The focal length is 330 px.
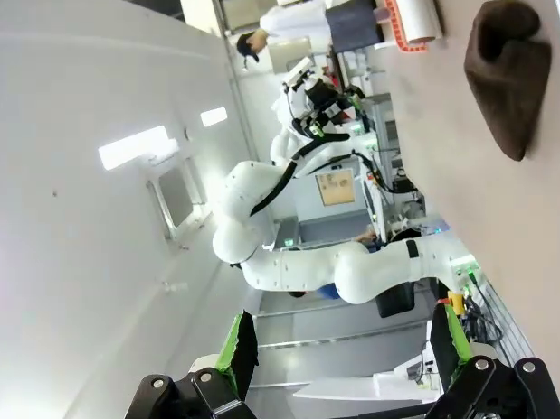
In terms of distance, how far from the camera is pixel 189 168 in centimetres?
342.4

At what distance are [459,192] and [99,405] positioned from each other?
2160mm

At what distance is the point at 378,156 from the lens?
6.940ft

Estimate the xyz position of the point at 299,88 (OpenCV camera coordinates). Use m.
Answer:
(0.045, -0.271, 0.706)

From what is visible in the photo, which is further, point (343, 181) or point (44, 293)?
point (343, 181)

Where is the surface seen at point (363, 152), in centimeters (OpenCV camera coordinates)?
(56.1, -38.9, 216.0)

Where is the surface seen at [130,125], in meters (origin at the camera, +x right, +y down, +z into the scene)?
(-1.245, -0.707, 2.515)

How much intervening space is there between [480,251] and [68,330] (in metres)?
1.986

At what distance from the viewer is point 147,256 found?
8.100 feet

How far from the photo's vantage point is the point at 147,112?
277.3cm

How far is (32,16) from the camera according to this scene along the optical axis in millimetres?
1425

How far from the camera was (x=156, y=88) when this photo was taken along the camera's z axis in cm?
297.8

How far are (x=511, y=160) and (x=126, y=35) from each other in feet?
10.528

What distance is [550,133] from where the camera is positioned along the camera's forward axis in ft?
0.693

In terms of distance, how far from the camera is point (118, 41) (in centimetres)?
240.6

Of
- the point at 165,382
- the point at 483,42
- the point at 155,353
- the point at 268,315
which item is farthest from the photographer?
the point at 268,315

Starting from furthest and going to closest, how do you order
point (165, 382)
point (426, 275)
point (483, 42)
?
point (426, 275) → point (483, 42) → point (165, 382)

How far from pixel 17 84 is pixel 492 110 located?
7.067ft

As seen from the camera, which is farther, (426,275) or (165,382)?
(426,275)

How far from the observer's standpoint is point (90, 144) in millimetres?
2004

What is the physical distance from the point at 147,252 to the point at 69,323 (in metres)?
0.974

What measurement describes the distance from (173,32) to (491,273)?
13.603 feet
